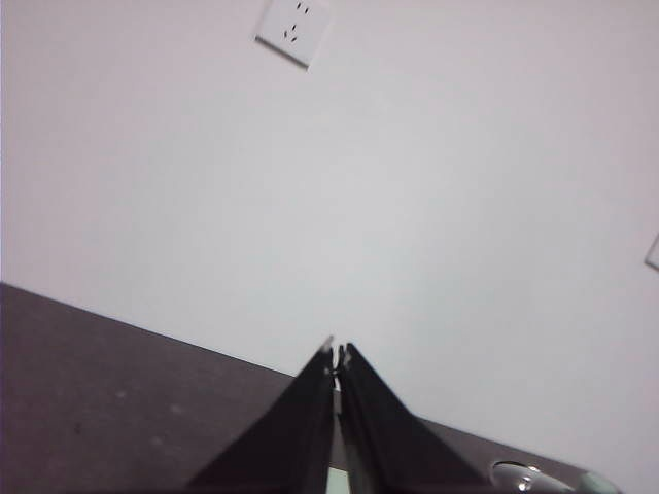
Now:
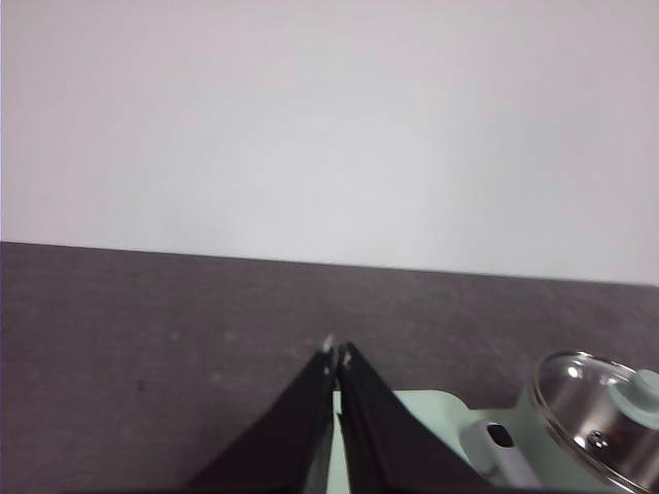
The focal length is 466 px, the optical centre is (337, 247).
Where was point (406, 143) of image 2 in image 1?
[377, 271]
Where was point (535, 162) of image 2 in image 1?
[485, 316]
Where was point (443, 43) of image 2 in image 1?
[420, 197]
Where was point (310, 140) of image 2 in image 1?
[295, 248]
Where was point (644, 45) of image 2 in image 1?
[577, 238]
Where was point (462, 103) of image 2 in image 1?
[429, 249]
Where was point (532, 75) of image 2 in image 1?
[488, 240]
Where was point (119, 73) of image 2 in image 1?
[148, 151]
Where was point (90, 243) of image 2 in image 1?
[54, 296]
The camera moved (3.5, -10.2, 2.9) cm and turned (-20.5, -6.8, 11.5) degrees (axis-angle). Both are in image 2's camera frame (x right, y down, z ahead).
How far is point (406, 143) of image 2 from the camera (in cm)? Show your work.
In image 1: (377, 271)
Lens distortion: small
Corrected for the turn = (377, 271) rotated by (20.5, 6.8, -11.5) degrees = (424, 84)
Parallax in y = 84 - 143 = -59 px
Pixels from centre = 84 - 247 = -163 px
Depth = (focal length * move down - pixels from centre * move ahead) / parallax = (466 * (-10.2) - (-163) * 2.9) / (-59) = (-4753.2 - (-472.7)) / (-59) = -4280.5 / (-59) = 72.6 cm
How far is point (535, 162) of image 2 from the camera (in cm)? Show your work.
In image 1: (485, 316)
Lens distortion: small
Corrected for the turn = (485, 316) rotated by (20.5, 6.8, -11.5) degrees = (547, 108)
Parallax in y = 108 - 162 = -54 px
Pixels from centre = 108 - 247 = -139 px
Depth = (focal length * move down - pixels from centre * move ahead) / parallax = (466 * (-10.2) - (-139) * 2.9) / (-54) = (-4753.2 - (-403.1)) / (-54) = -4350.1 / (-54) = 80.6 cm
